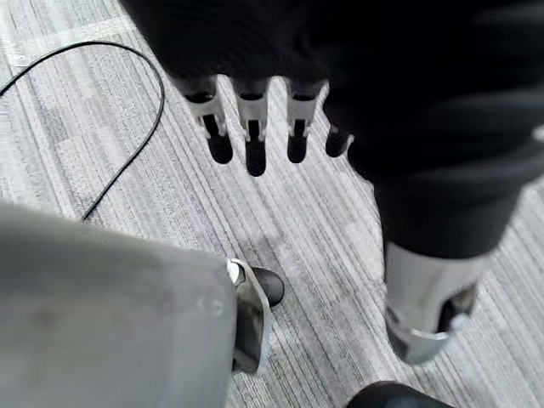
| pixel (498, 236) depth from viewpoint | 6 cm. |
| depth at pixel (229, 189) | 45 cm. |
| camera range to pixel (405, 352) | 9 cm. |
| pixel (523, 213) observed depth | 53 cm. |
